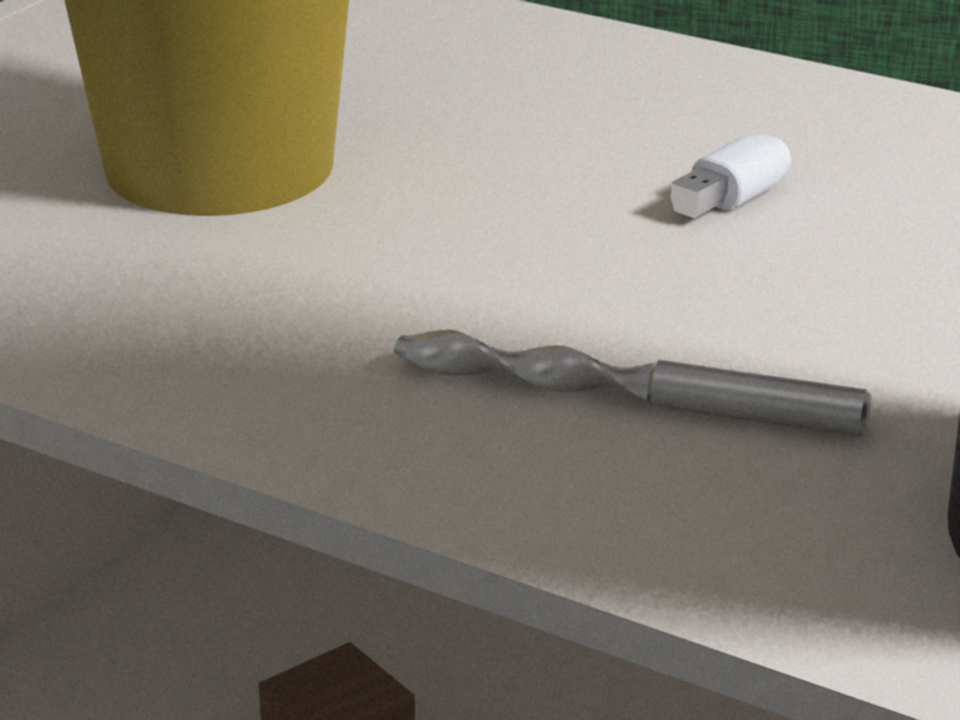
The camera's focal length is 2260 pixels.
Prompt: Under 100 centimeters from the camera, the spot at pixel <735, 549>? (Y/N)
Response: Y

Prompt: Of the spot at pixel <863, 416> and the spot at pixel <119, 238>, which sits deeper in the scene?
Response: spot at pixel <119, 238>

Prompt: From the camera, how far is the plug at <731, 175>? Use cm. Digits only.
Response: 53.1

Prompt: Given 30 centimeters, is the spot at pixel <790, 613> nearer the camera than that? (Y/N)
Response: N

Prompt: Report the point-to-point distance between the spot at pixel <863, 416> and the plug at <731, 175>. Use cm. Digits only.
Response: 10.6

Prompt: Please compare the spot at pixel <451, 258> and the spot at pixel <83, 599> and say which is nearer to the camera.
Response: spot at pixel <451, 258>

